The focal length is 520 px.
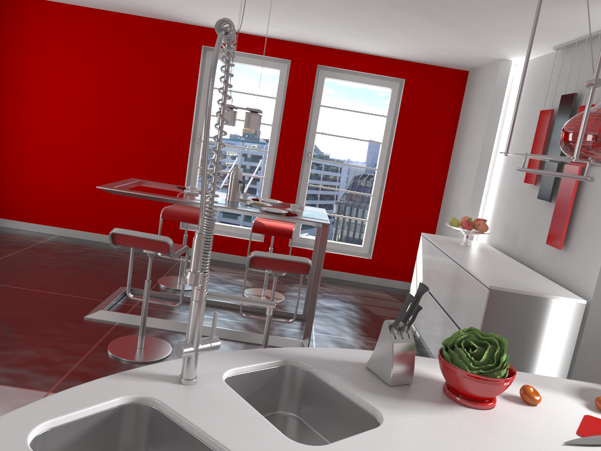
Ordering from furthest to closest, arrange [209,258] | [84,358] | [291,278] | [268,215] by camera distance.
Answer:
[291,278] → [268,215] → [84,358] → [209,258]

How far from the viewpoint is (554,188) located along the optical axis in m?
3.93

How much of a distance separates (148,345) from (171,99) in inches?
128

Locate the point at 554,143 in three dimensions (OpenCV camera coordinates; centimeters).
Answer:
(192, -62, 393)

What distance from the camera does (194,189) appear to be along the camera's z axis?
4.15 m

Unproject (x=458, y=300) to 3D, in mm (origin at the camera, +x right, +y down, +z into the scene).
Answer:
(1110, 531, 3666)

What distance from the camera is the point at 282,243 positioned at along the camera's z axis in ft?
20.2

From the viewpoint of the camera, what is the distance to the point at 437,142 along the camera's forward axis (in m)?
5.97

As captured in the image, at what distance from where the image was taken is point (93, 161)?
6.01 metres

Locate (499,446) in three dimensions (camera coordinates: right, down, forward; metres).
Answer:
(0.51, 0.57, 1.34)

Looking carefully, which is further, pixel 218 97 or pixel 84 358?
pixel 218 97

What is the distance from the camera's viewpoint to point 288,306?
4.94 meters

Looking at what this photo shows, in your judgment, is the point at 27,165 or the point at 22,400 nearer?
the point at 22,400

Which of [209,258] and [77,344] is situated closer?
[209,258]

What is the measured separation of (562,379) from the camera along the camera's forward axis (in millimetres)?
1857

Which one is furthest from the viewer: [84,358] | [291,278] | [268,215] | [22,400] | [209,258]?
[291,278]

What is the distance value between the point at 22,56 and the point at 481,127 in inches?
198

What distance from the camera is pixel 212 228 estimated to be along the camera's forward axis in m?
1.33

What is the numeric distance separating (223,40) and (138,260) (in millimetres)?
4789

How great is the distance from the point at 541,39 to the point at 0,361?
14.3 ft

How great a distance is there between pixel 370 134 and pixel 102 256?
3287 millimetres

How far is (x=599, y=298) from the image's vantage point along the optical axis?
2.84 m

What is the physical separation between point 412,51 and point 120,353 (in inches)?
156
